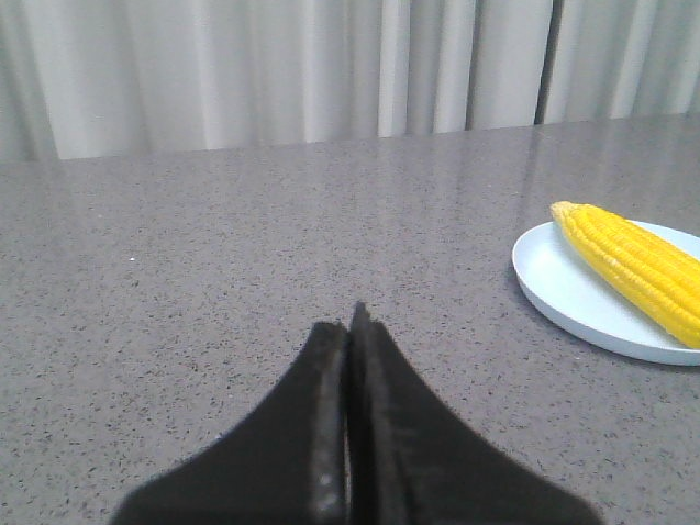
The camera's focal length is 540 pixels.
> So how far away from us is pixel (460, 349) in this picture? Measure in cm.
36.6 centimeters.
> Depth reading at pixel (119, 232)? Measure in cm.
51.5 centimeters.
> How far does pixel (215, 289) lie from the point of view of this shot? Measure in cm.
42.9 centimeters.
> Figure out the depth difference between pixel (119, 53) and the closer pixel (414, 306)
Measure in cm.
24.4 centimeters.
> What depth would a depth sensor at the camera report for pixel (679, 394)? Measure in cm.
33.0 centimeters.
